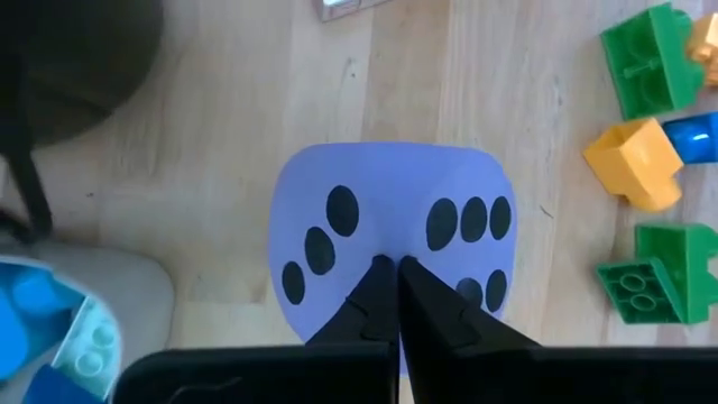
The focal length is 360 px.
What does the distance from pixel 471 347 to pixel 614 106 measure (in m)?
0.265

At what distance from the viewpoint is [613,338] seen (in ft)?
0.851

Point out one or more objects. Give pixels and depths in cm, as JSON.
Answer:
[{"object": "purple die", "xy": [387, 226], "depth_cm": 11.4}]

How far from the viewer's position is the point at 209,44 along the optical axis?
200 mm

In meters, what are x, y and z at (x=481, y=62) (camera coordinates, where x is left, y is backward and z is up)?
(-0.076, -0.230, 0.091)

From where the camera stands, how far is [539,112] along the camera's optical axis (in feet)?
0.785

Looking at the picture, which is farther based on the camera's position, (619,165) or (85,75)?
(619,165)

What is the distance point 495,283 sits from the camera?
14.5cm

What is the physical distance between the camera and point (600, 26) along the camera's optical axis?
0.244 m

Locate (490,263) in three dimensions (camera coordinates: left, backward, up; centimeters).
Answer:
(-5.0, -14.2, -2.2)

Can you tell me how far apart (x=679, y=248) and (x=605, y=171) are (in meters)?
0.065

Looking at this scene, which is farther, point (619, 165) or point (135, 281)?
point (619, 165)

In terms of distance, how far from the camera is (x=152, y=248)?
0.201 metres

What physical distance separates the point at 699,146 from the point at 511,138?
0.386 feet

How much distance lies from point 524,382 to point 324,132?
0.630 feet

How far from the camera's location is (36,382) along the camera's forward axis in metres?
0.180

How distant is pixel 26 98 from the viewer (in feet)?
0.399

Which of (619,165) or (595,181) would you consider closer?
(619,165)
